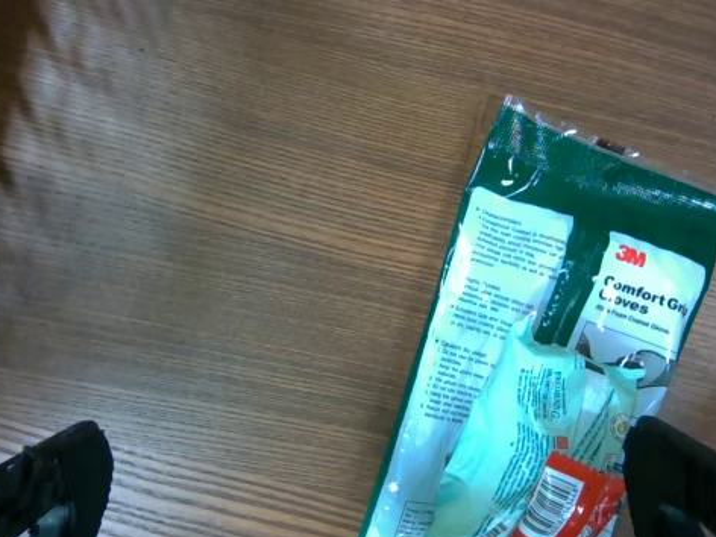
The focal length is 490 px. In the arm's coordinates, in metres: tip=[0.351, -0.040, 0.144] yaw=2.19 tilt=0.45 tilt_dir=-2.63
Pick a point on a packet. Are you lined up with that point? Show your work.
Packet: pixel (581, 258)
Going straight down, the gripper lands at: (349, 339)
Gap right in the image ≈ 0.113 m
Gap up in the image ≈ 0.042 m
Image right, in the arm's axes = (cos(yaw), sin(yaw)) = (cos(2.19), sin(2.19)) = (-0.580, 0.814)
Image up, in the arm's axes = (-sin(yaw), cos(yaw)) = (-0.814, -0.580)
Move = gap right × image right + gap up × image up = 0.113 × (-0.580, 0.814) + 0.042 × (-0.814, -0.580) = (-0.100, 0.068) m
Target = tip + move = (0.351, -0.040) + (-0.100, 0.068) = (0.251, 0.028) m
Distance to move = √((-0.100)² + 0.068²) = 0.121 m
Lined up (within 0.02 m)? 0.121 ≥ 0.02, so no
